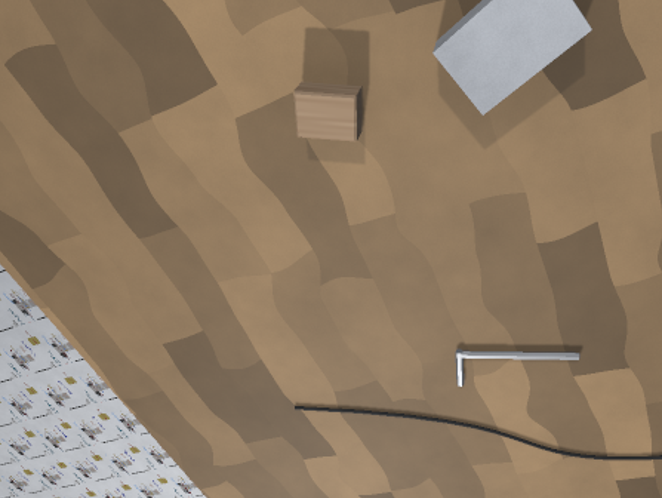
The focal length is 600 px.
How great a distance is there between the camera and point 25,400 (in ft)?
6.228

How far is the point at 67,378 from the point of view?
180.3cm

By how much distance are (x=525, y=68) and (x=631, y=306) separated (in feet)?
0.594

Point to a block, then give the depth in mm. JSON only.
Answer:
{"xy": [511, 34], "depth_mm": 287}

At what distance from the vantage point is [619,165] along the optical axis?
1.082ft

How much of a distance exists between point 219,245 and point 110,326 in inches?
5.18

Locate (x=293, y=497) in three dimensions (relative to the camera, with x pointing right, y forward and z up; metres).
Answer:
(-0.035, 0.557, -0.235)

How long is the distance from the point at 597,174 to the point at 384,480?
1.077 feet

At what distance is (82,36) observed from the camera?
366 millimetres

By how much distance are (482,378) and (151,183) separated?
26.8 centimetres

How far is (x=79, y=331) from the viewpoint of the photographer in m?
0.496

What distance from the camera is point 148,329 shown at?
18.85 inches

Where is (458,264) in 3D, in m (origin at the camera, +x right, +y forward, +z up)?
(0.084, 0.387, -0.010)

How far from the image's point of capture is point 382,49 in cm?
33.0

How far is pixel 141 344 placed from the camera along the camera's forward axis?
0.489m

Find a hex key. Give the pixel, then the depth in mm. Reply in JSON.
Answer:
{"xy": [507, 354], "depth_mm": 411}
